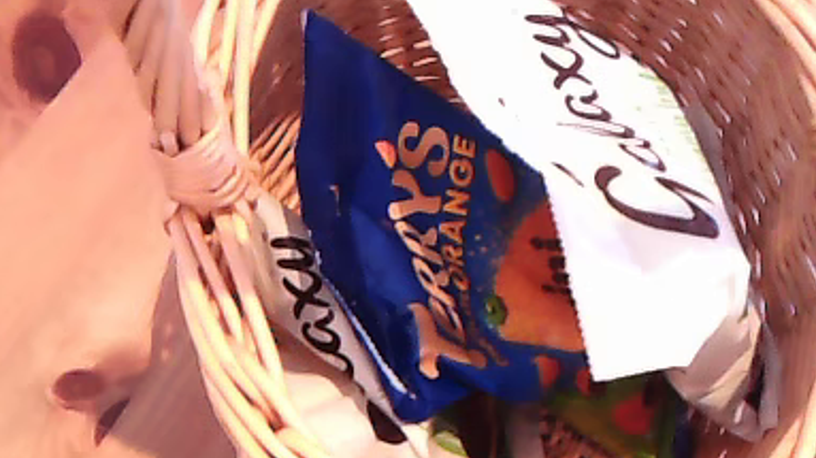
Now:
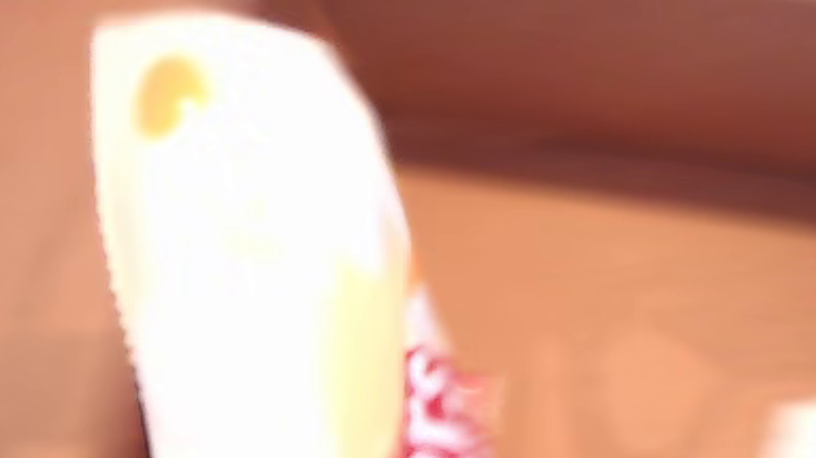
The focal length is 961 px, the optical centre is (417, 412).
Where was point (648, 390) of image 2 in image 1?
out of view
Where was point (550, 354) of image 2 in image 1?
out of view
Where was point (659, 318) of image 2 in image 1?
out of view
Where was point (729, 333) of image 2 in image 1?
out of view
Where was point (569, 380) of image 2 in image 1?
out of view
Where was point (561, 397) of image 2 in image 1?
out of view
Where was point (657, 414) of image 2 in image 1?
out of view
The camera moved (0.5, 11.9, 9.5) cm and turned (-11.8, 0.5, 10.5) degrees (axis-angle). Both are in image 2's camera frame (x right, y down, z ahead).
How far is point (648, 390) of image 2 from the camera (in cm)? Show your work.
In image 1: out of view, so can't triangulate
Depth by eye ~ 21.7 cm
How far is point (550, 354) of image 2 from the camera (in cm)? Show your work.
In image 1: out of view, so can't triangulate
Depth by eye ~ 21.8 cm
